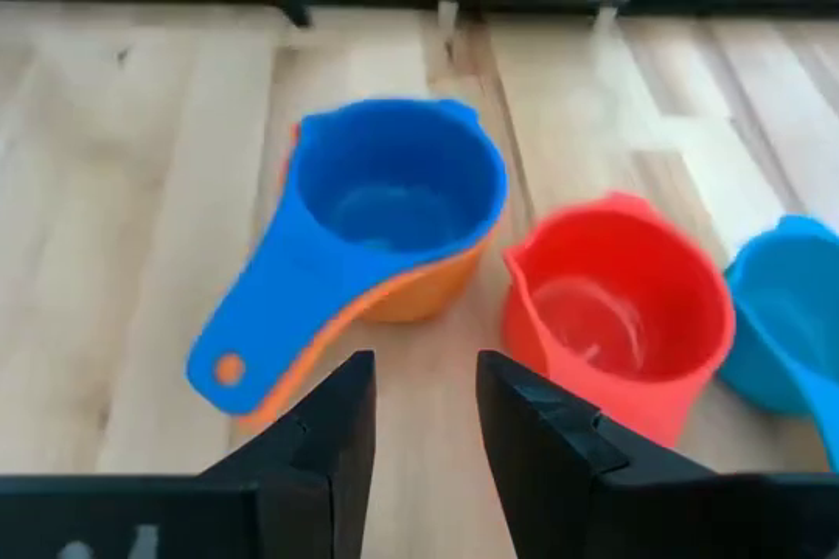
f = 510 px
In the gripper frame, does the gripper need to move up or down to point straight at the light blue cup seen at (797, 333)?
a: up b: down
b
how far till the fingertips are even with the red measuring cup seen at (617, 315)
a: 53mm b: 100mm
b
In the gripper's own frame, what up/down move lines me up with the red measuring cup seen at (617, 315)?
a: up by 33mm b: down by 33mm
b
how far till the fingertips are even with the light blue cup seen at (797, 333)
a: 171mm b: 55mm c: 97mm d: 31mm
c
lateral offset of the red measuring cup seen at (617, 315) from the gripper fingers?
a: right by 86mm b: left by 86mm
a
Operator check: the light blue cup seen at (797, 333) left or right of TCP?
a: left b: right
b
